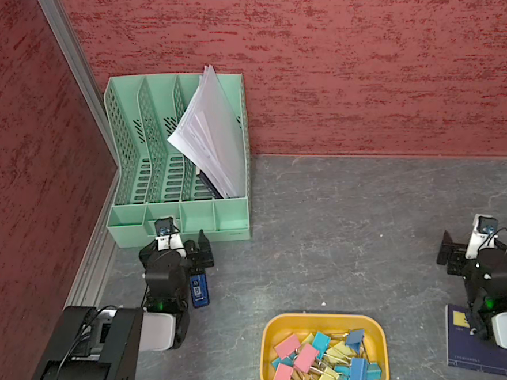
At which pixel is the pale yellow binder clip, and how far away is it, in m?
(338, 353), 0.847 m
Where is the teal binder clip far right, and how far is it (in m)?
(320, 344), 0.842 m
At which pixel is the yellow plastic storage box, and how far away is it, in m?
(376, 326), 0.847 m
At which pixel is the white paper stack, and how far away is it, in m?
(210, 132), 0.956 m
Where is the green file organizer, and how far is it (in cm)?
(156, 182), 111.1 cm
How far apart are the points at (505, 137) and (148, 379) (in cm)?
111.3
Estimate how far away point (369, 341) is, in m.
0.882
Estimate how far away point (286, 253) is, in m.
1.029
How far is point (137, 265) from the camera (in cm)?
100.4
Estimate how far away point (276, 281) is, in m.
0.983
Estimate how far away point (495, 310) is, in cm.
75.0
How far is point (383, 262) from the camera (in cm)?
101.3
